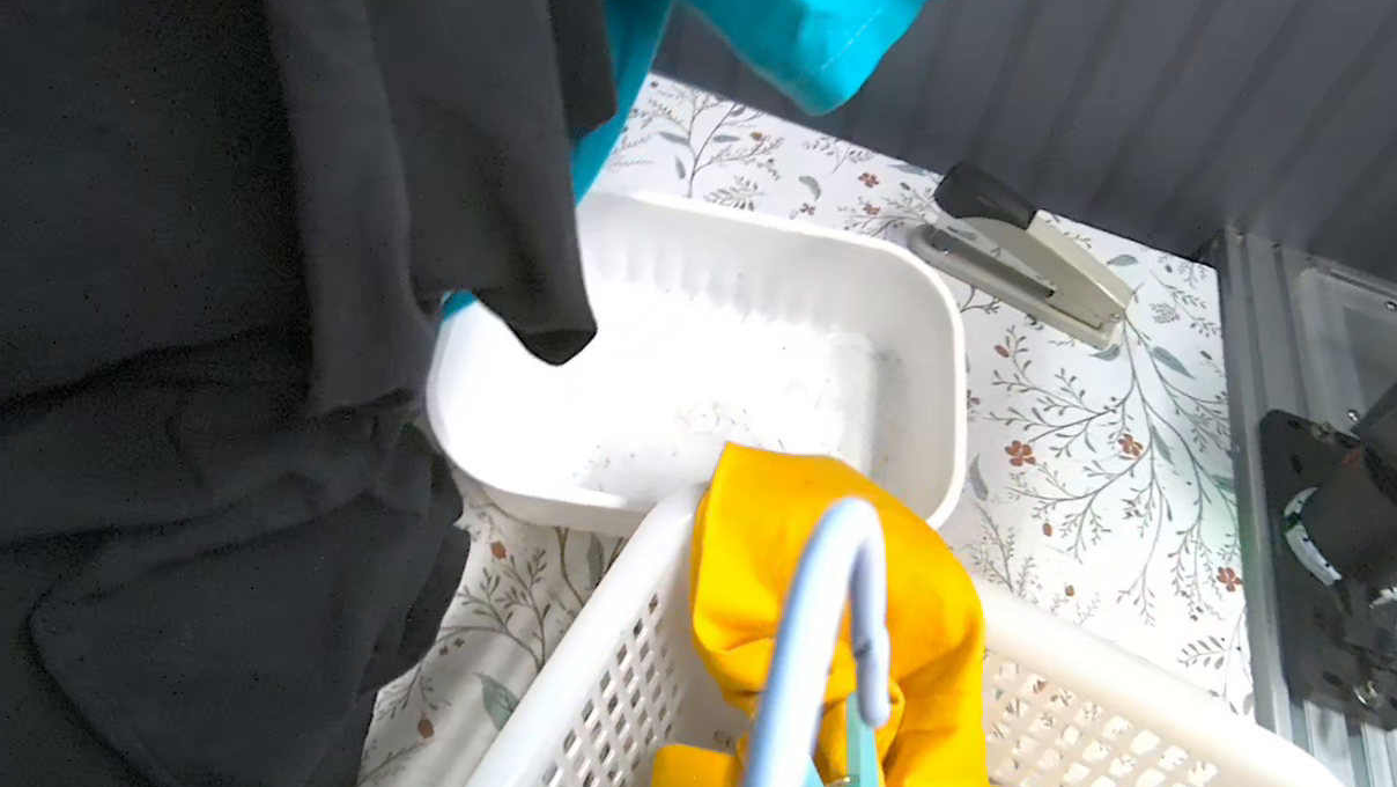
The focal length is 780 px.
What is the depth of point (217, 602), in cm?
28.7
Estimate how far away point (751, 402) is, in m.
0.44
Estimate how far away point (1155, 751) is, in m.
0.27
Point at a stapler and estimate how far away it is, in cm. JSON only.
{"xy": [992, 244], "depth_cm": 53.1}
